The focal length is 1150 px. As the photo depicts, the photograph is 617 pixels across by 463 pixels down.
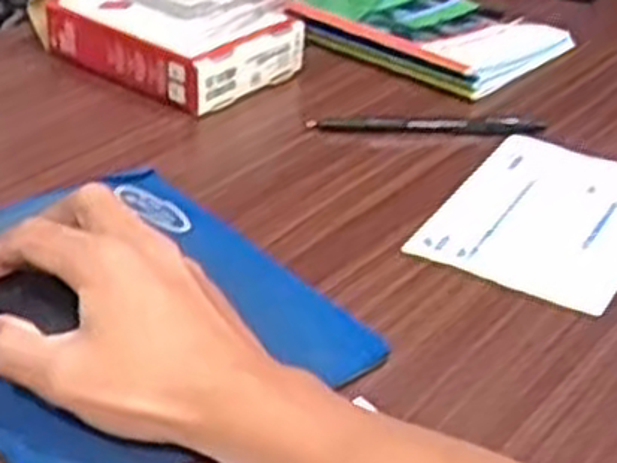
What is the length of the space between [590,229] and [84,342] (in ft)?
1.030

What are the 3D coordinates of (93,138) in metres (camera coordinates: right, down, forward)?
(-0.135, -0.059, 0.719)

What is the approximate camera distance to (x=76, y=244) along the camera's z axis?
46.2 cm

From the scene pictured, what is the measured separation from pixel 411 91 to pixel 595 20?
0.719 feet

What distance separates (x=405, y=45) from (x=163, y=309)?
0.399 meters

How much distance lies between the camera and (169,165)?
0.718m

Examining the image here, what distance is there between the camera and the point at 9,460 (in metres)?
0.447

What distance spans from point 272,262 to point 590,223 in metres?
0.185

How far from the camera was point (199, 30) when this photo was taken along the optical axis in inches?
27.77

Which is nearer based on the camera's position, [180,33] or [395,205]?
[395,205]

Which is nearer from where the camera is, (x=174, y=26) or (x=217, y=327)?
(x=217, y=327)

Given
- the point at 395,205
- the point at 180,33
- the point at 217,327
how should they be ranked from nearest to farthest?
the point at 217,327 < the point at 395,205 < the point at 180,33

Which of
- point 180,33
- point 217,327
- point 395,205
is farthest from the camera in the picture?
point 180,33

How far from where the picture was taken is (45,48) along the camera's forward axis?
0.791 metres

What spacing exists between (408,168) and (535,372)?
0.179m

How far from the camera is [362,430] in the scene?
0.405m

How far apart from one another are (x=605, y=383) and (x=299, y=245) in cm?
17.3

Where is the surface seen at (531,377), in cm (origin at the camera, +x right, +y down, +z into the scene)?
(9.8, 6.4, 50.7)

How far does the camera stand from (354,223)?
60.9cm

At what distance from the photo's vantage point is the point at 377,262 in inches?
22.88

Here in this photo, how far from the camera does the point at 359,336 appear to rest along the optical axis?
526mm

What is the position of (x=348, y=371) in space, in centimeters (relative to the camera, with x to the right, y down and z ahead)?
(1.8, 6.2, 51.3)
